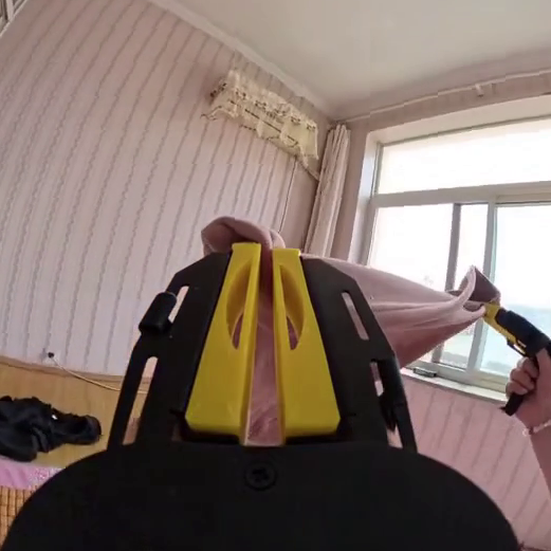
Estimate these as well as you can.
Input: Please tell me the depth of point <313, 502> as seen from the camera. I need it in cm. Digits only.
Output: 4.6
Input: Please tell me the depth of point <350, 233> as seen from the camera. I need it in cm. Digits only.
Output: 241.1
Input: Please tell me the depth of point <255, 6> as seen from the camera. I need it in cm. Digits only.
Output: 160.0
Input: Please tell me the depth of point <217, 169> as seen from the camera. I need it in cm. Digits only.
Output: 208.0
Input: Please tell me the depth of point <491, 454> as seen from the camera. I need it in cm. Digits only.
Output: 131.1
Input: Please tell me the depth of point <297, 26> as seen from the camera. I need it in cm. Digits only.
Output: 175.6
